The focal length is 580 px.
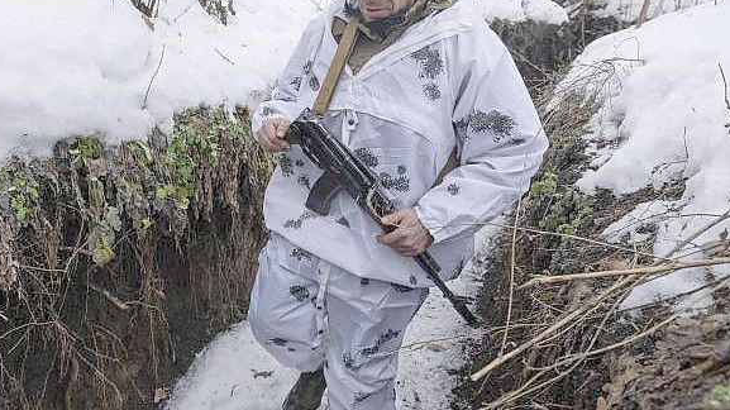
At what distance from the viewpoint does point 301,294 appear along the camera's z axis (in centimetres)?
225

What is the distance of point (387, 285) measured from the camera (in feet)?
7.06

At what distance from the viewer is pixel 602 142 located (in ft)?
10.3

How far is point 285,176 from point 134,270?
3.05 ft

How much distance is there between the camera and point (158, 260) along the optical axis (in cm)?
275

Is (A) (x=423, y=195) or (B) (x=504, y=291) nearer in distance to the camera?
(A) (x=423, y=195)

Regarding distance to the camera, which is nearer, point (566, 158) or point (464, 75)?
point (464, 75)

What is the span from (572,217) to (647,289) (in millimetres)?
954

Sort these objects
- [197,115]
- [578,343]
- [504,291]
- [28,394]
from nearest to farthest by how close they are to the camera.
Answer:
[578,343], [28,394], [197,115], [504,291]

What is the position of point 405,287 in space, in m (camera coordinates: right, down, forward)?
(0.15, 0.31, 2.20)

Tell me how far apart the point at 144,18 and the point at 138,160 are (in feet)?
3.06

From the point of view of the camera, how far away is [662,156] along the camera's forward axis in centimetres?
252

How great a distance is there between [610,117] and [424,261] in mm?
1828

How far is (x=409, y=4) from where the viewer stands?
1.99 m

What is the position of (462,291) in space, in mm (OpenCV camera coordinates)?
(655, 588, 4023)

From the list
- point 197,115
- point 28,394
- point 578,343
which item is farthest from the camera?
point 197,115

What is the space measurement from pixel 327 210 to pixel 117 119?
3.37ft

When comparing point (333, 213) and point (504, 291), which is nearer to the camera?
point (333, 213)

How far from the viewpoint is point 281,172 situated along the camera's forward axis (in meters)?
2.24

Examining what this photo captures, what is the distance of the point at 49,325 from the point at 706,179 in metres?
2.48

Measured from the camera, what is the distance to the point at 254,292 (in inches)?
93.8

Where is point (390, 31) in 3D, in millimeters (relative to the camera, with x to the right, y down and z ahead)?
(85, -601, 1986)

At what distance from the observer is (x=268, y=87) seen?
332cm
